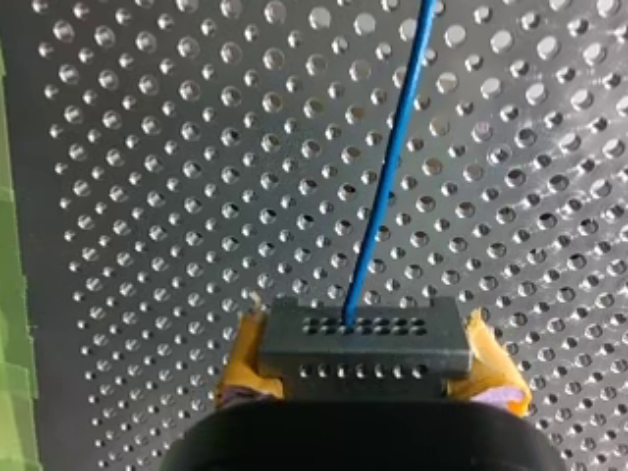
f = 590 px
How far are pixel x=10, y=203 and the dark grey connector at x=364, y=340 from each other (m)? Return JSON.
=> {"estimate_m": 0.28}
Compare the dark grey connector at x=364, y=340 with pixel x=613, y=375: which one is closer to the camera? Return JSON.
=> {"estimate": "dark grey connector at x=364, y=340"}
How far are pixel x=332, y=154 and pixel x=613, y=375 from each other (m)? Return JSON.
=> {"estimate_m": 0.20}
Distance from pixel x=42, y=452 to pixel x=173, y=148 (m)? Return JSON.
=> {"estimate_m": 0.26}
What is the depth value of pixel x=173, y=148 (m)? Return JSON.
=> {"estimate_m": 0.31}
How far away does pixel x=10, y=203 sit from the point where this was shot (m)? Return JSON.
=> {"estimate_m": 0.34}
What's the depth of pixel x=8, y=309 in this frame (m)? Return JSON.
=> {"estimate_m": 0.37}
